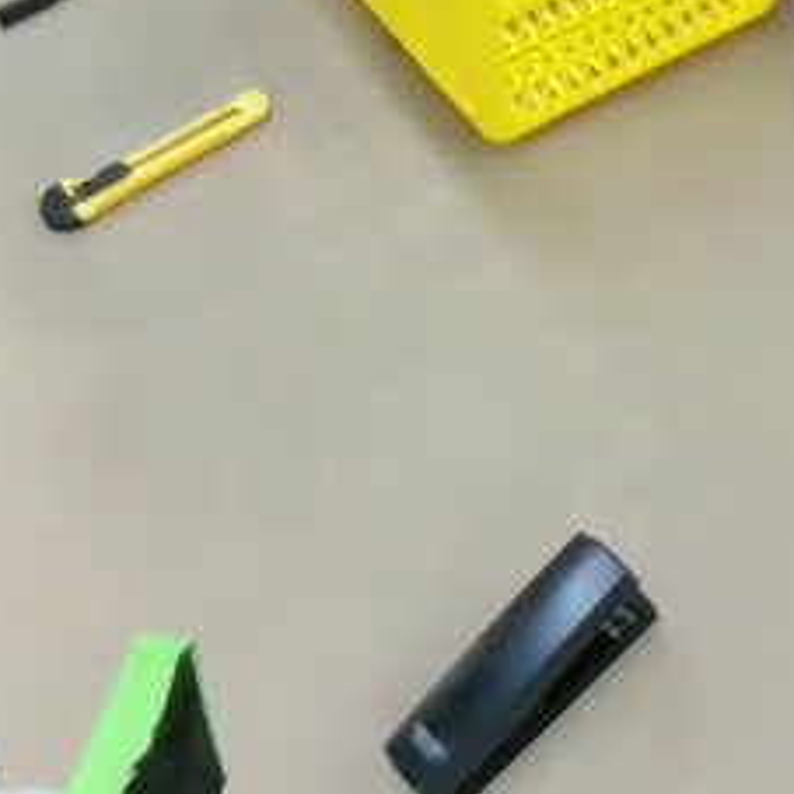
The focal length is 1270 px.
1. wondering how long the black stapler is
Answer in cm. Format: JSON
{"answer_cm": 11.4}
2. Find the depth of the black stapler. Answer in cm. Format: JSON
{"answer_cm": 45.0}
